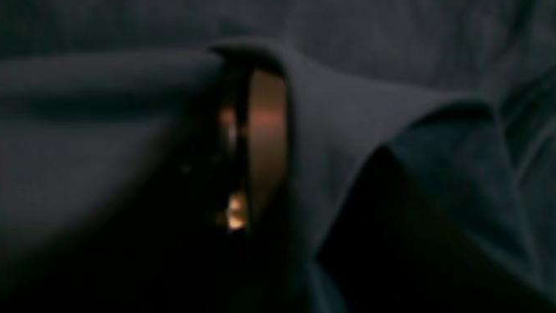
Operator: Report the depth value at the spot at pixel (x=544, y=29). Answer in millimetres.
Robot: 115 mm
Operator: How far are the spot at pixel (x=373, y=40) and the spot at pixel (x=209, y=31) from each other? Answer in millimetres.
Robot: 49 mm
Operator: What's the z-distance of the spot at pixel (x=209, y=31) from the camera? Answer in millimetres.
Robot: 136 mm
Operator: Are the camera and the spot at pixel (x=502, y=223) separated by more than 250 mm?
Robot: Nope
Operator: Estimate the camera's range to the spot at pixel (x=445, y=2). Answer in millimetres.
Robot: 122 mm
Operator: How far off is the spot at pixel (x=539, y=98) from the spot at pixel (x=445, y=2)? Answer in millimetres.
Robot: 35 mm
